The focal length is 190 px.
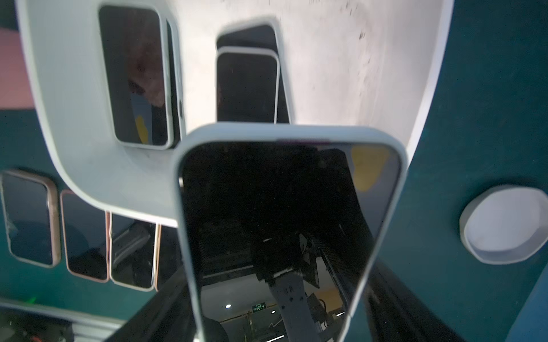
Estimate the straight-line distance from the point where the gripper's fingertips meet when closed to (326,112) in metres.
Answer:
0.196

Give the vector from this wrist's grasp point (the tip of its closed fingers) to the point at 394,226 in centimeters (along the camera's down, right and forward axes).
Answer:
(3.1, 17.0, 18.3)

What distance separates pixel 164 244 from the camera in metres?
0.300

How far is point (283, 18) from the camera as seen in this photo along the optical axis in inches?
8.61

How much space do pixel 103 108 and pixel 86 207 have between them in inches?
6.24

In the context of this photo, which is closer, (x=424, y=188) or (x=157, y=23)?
(x=157, y=23)

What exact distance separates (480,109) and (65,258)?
642 mm

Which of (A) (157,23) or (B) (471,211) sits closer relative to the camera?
(A) (157,23)

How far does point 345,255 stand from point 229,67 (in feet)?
0.734

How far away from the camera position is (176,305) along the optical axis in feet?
0.199

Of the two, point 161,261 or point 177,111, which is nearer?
point 177,111

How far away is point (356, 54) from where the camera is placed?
0.733 ft

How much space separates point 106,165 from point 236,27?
8.53 inches

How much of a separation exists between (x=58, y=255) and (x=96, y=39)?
333 mm

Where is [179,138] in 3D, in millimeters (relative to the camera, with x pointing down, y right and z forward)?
(-33, -121, 248)

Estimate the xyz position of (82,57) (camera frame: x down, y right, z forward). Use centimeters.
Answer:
(-10.7, -20.2, 20.3)

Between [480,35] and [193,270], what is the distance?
1.125 feet

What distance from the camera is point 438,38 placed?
15.0 cm

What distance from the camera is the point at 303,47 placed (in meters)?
0.225

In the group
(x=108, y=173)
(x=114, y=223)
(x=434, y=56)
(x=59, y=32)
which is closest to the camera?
(x=434, y=56)

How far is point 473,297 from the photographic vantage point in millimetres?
301

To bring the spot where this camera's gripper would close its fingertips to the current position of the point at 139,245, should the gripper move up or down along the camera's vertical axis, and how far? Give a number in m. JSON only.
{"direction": "down", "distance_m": 0.067}

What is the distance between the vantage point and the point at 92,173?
0.695ft

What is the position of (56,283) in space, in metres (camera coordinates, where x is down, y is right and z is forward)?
(0.195, -0.381, 0.338)

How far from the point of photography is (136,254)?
306mm

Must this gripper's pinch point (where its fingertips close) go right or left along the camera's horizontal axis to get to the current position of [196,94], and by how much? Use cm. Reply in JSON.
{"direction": "left", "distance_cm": 10.2}

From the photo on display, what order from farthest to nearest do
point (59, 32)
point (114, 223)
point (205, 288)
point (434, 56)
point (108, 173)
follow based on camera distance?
point (114, 223) → point (108, 173) → point (59, 32) → point (434, 56) → point (205, 288)
